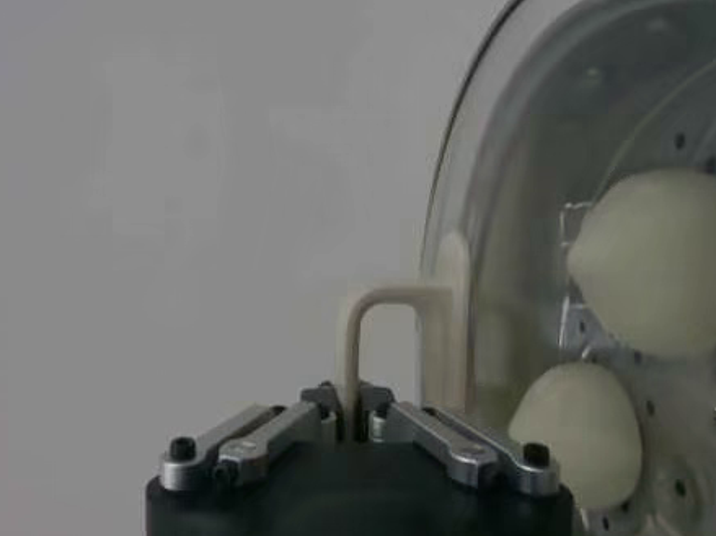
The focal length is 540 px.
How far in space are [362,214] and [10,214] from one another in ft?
1.114

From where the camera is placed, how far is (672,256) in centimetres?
21.3

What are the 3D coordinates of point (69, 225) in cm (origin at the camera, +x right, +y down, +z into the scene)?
(-28.0, -4.1, 50.1)

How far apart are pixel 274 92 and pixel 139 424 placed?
13.70 inches

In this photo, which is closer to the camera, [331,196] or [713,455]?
[713,455]

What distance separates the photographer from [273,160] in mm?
510

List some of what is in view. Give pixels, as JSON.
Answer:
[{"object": "glass cover", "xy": [517, 170]}]

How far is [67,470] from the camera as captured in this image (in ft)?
1.673

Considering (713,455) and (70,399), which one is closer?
(713,455)

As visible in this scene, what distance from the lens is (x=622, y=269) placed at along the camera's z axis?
225 mm

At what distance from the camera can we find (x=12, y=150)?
48.9 centimetres

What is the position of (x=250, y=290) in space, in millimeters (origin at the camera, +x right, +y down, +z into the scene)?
(-105, 22, 517)

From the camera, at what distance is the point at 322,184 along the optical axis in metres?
0.513

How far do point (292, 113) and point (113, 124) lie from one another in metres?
0.173

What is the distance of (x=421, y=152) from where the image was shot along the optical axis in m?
0.514

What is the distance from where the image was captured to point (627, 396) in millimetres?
287

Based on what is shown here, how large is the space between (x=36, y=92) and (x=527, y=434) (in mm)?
511
